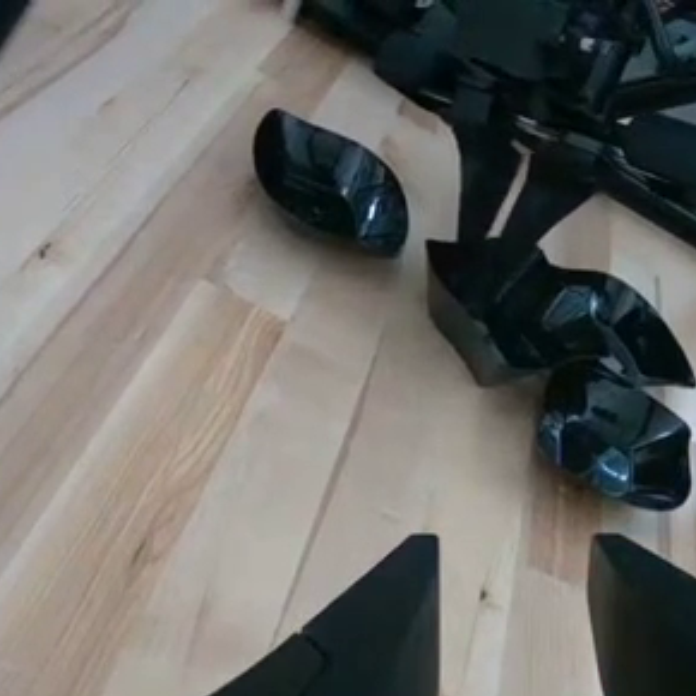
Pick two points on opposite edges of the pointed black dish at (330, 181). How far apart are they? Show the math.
Real span ≈ 8.3 cm
Opposite edges: (255, 152), (406, 219)
Span in pixels = sqrt((406 - 255)^2 + (219 - 152)^2) = 165 px
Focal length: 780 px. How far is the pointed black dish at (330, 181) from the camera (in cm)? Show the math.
Depth = focal length * real span / span in pixels = 780 * 8.3 / 165 = 39.2 cm
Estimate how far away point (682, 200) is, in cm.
61.3
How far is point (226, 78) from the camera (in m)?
0.46
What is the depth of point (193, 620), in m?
0.26
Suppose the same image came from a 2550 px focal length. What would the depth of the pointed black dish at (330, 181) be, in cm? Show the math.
Depth = focal length * real span / span in pixels = 2550 * 8.3 / 165 = 128.3 cm
